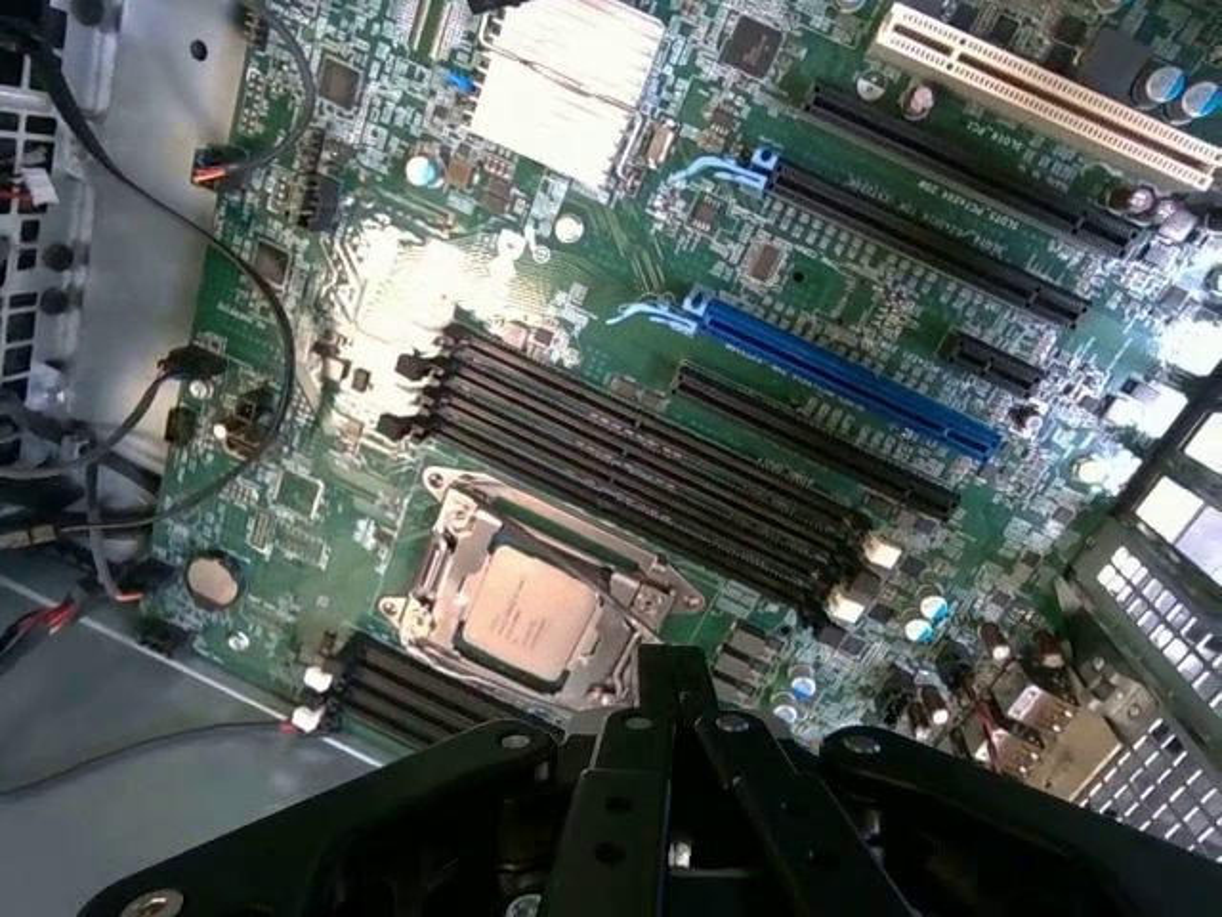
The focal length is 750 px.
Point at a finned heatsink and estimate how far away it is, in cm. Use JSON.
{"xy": [569, 62], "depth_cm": 19.6}
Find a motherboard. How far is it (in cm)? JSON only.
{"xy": [757, 333], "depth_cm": 20.9}
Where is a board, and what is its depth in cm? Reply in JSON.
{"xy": [325, 526], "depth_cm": 26.9}
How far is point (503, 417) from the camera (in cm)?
23.8
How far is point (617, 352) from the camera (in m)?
0.229
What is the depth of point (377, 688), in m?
0.286
